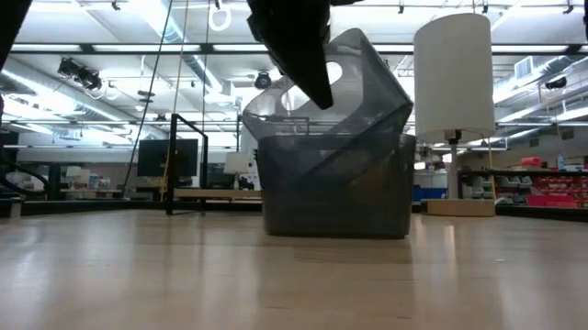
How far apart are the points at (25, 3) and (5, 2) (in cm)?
2.0
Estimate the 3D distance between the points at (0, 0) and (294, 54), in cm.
37.6
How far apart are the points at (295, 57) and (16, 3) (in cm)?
37.7
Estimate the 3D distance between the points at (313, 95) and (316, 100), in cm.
0.6
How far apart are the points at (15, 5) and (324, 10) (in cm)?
39.3
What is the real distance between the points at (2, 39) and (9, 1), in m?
0.047
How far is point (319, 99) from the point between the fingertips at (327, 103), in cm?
0.9
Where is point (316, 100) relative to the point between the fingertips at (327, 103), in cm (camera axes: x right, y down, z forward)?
-0.9, -0.2, -0.1
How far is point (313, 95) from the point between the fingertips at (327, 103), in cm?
1.4
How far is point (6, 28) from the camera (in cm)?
36.6
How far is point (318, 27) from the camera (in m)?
0.229
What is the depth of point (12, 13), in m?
0.364
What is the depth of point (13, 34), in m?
0.373
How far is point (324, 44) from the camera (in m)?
0.270
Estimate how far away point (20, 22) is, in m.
0.374
